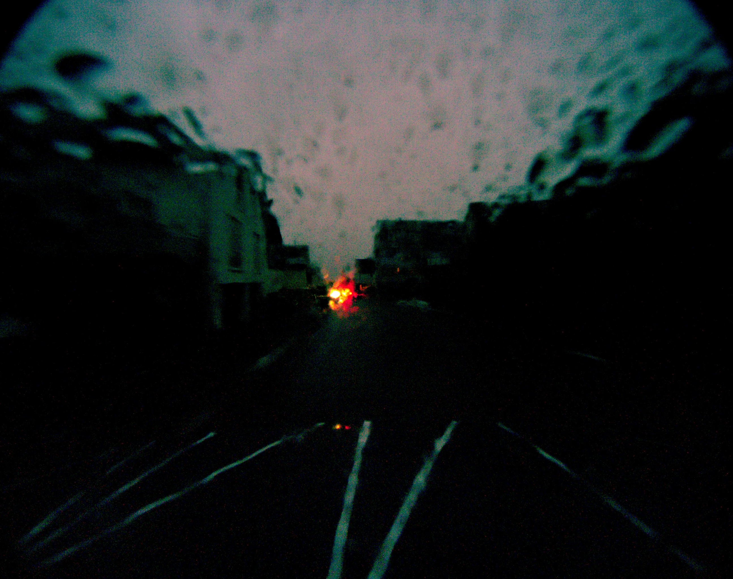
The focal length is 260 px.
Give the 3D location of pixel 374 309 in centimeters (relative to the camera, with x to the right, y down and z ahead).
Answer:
(57, 142, 2154)

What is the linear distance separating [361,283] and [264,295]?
52928 millimetres

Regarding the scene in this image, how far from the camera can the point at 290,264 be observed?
155ft

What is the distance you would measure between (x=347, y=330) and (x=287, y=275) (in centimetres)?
3988

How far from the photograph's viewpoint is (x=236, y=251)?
11773 millimetres

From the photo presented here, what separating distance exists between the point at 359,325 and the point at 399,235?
113 ft

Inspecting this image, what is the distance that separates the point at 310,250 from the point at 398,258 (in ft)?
61.5

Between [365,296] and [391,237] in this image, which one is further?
[391,237]

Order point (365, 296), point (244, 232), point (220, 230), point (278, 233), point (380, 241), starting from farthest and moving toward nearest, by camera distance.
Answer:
point (380, 241) → point (365, 296) → point (278, 233) → point (244, 232) → point (220, 230)

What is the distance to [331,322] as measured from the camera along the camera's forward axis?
541 inches

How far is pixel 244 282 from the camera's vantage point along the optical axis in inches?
492

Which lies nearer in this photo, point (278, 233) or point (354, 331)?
point (354, 331)

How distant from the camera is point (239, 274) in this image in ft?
38.7

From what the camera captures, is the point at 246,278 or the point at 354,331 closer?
the point at 354,331

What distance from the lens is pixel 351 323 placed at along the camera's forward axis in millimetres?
12845

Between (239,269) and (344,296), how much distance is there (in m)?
43.3

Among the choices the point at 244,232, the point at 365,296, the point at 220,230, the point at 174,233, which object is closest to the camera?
the point at 174,233

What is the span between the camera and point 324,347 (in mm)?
7848

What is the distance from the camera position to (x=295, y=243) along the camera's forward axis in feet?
172

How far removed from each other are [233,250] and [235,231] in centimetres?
94

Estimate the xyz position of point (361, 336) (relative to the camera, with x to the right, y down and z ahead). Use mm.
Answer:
(-238, 1613, 9503)

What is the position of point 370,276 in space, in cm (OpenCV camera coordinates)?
(54, -424, 7114)

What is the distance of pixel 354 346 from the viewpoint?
7.77 meters
